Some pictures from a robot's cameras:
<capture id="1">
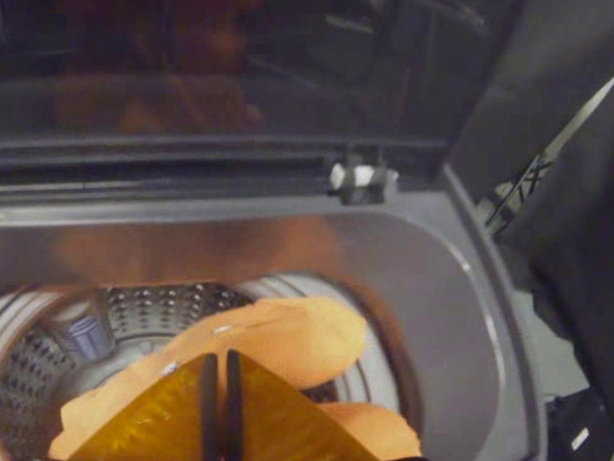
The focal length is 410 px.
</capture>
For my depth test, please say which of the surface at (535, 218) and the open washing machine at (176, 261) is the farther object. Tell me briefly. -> The surface at (535, 218) sits farther back.
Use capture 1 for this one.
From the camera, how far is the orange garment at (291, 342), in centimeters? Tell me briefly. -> Around 16.2 cm.
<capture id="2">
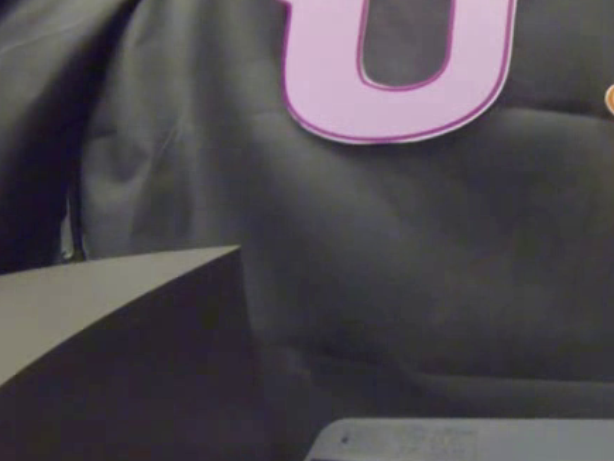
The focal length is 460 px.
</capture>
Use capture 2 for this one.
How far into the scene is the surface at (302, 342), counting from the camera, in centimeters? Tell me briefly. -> 55.4 cm from the camera.
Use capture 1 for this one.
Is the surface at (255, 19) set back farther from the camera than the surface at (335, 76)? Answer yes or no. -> no
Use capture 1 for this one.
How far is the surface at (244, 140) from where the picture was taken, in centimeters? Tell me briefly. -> Close to 18.4 cm.
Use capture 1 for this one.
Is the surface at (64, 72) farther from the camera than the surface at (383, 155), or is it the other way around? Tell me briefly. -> The surface at (383, 155) sits farther back.
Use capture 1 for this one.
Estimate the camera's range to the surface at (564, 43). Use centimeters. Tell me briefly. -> Maybe 49.4 cm.
